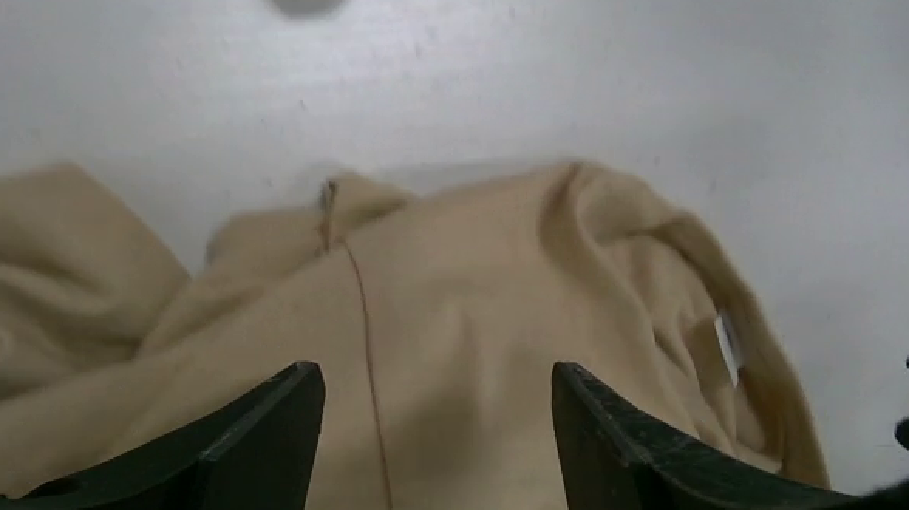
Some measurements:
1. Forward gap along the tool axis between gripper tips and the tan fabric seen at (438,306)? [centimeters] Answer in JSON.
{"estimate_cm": 4}
